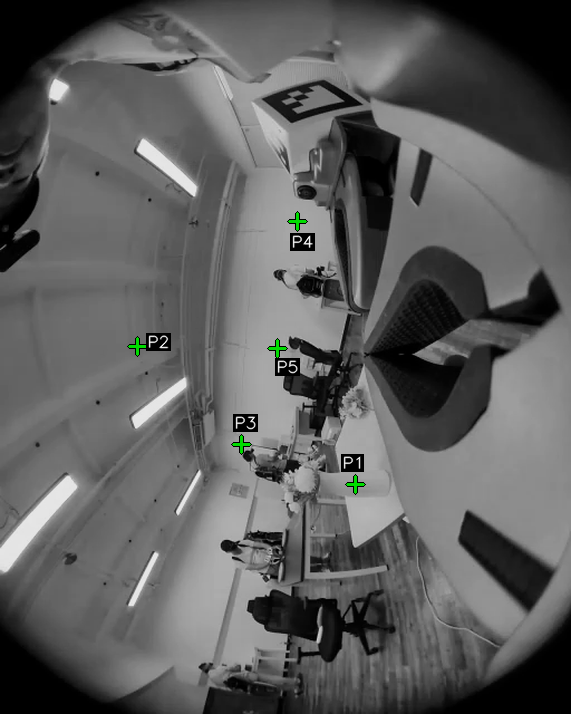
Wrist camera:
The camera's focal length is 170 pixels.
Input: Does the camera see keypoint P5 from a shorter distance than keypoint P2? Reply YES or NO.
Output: NO.
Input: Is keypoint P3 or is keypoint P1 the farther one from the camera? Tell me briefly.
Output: Farther: keypoint P3
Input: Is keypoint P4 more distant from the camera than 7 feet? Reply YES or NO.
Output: YES.
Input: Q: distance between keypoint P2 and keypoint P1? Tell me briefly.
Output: 12.7 feet
